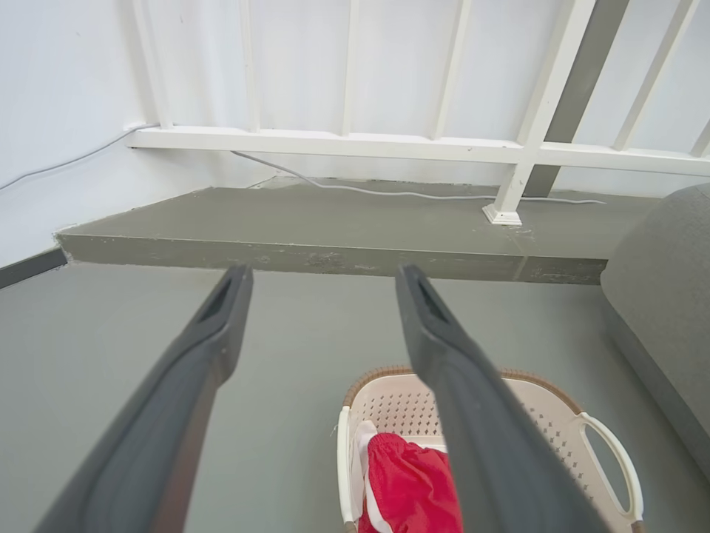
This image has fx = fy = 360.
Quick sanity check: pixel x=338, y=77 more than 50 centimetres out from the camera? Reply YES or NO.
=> YES
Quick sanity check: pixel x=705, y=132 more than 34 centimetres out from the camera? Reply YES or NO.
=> YES
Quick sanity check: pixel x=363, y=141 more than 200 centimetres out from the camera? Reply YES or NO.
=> NO
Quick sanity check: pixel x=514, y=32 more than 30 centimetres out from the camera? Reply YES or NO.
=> YES
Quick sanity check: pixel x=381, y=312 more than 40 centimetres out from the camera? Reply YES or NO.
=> YES
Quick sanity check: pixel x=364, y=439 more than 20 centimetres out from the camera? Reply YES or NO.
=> YES
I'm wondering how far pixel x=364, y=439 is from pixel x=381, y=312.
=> 30.4 centimetres
